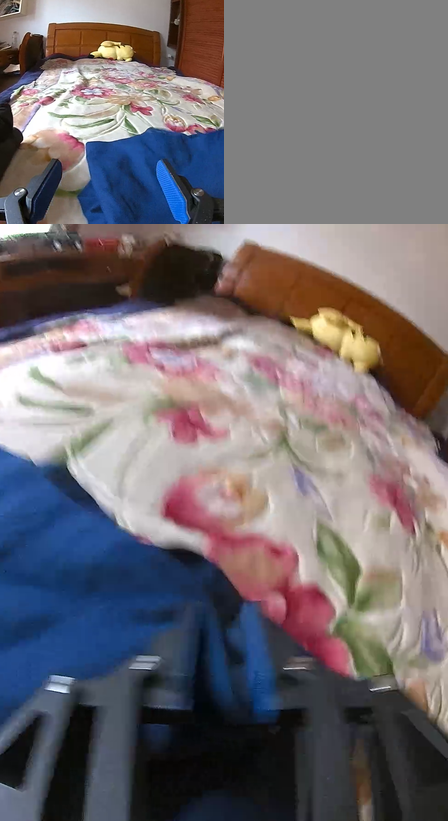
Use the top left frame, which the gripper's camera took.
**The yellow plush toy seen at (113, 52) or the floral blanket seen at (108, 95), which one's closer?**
The floral blanket is in front.

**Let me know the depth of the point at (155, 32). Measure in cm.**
Approximately 177.4 centimeters.

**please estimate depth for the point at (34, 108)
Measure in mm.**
The depth is 468 millimeters.

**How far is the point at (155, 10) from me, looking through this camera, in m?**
The depth is 1.679 meters.

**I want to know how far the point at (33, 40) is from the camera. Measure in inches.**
It's 42.0 inches away.

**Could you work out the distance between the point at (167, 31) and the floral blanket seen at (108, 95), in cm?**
The distance is about 177.4 centimeters.

